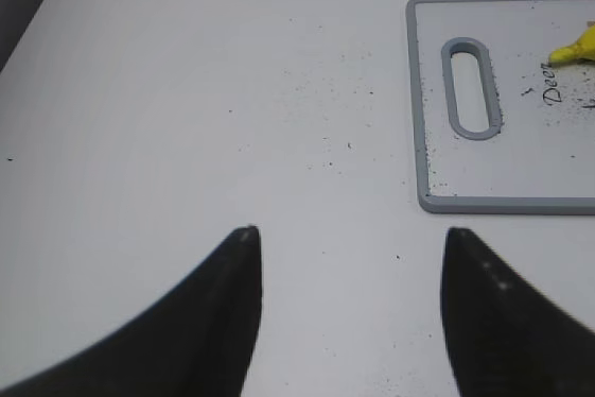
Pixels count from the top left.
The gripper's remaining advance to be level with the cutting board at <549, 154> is 0.25 meters.
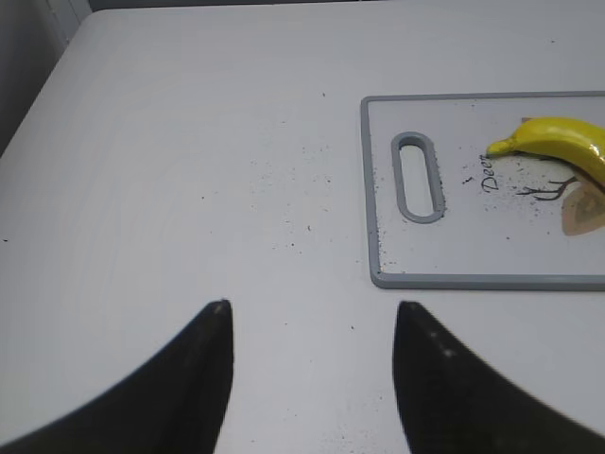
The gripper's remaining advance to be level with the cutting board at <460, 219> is 0.27 meters.
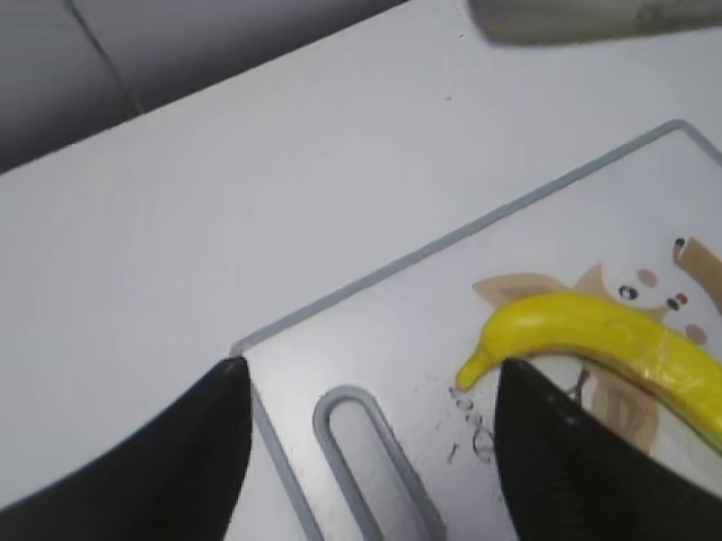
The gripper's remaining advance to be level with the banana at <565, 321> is 0.18 meters.
